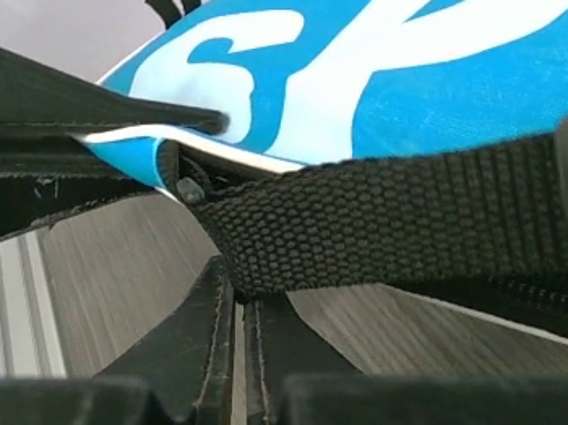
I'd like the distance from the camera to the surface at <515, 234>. It's about 9.5cm away.
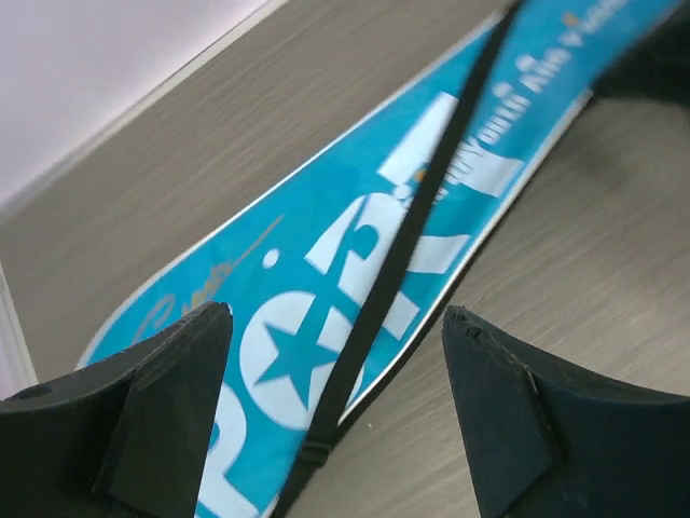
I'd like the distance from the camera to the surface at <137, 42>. It's about 44.0cm away.
